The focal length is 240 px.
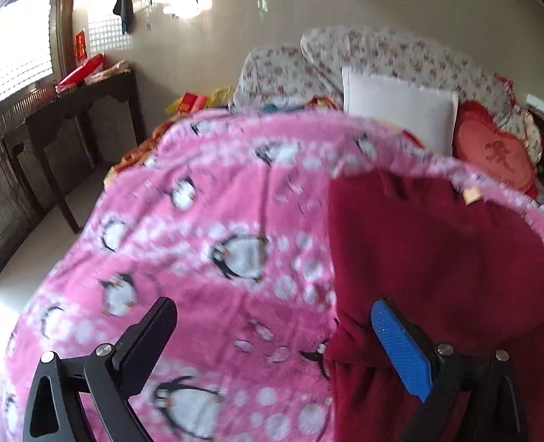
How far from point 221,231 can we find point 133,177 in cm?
18.2

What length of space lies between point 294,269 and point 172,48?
1.48m

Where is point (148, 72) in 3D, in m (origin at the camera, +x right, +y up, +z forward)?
(-0.806, 0.975, 1.157)

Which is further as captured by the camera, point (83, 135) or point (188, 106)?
point (83, 135)

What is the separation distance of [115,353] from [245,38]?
4.228ft

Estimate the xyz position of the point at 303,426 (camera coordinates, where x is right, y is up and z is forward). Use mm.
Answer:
(21, -141, 115)

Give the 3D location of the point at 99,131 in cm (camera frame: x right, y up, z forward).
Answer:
(-149.3, 79.2, 153.4)

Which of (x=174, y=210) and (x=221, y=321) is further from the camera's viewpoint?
(x=174, y=210)

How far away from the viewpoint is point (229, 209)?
0.715ft

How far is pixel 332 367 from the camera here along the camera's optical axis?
146mm

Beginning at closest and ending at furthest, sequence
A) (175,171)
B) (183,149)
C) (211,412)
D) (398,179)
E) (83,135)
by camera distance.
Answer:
(211,412)
(398,179)
(175,171)
(183,149)
(83,135)

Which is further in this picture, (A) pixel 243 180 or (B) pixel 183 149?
(B) pixel 183 149

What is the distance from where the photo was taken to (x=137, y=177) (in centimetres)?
28.4

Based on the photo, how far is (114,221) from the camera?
0.26 meters

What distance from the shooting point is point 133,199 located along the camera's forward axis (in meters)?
0.26

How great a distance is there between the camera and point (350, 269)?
0.512 feet

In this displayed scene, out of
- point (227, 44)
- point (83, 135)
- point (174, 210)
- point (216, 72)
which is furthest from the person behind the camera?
point (83, 135)

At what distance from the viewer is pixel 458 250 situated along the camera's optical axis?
0.16 meters

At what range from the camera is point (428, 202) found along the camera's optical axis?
0.20 metres

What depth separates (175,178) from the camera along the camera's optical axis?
0.857ft

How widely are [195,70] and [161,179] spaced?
120.0 centimetres

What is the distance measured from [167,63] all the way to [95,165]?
1330 mm

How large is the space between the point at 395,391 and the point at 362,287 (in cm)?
8.1
